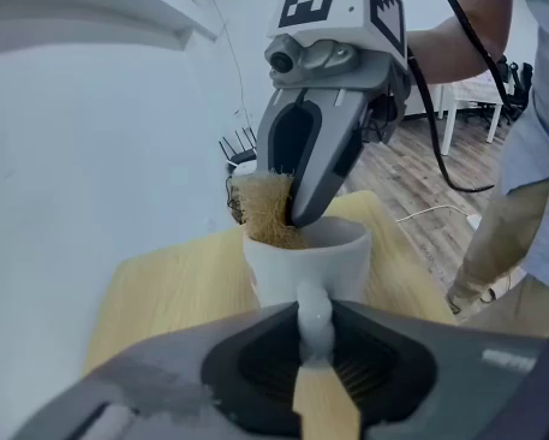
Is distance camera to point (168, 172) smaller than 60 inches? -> yes
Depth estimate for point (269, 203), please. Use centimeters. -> It's 12 centimeters away.
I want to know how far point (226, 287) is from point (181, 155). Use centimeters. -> Roughly 84 centimeters.
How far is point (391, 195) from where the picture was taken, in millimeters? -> I'd say 1005 millimeters.
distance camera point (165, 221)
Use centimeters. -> Somewhere near 65 centimeters.
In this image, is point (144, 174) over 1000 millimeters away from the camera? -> no
